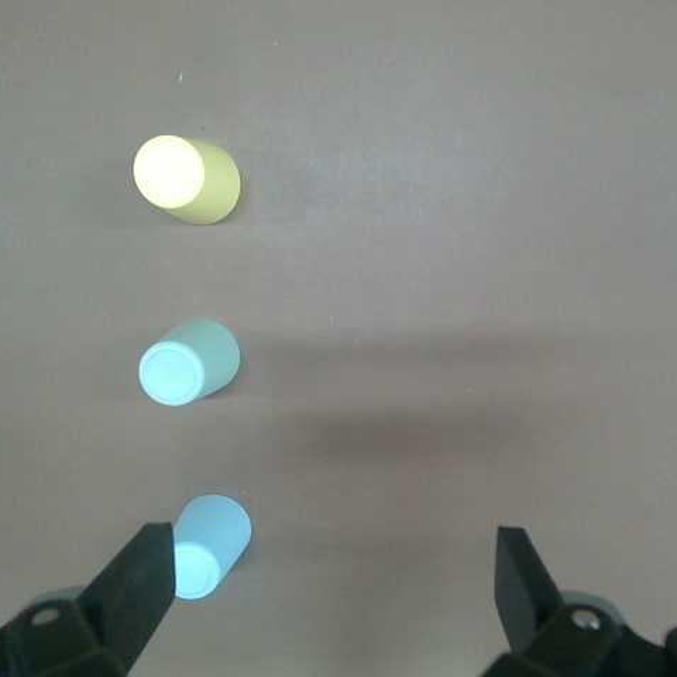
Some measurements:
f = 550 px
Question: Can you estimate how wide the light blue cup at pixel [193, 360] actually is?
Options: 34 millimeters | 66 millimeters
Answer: 66 millimeters

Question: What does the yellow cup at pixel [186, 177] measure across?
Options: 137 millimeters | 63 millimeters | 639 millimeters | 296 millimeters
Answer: 63 millimeters

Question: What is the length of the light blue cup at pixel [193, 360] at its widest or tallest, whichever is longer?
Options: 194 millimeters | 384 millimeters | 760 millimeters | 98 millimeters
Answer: 98 millimeters

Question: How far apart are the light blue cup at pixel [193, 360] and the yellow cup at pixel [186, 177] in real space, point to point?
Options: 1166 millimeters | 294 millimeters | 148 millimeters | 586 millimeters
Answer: 148 millimeters

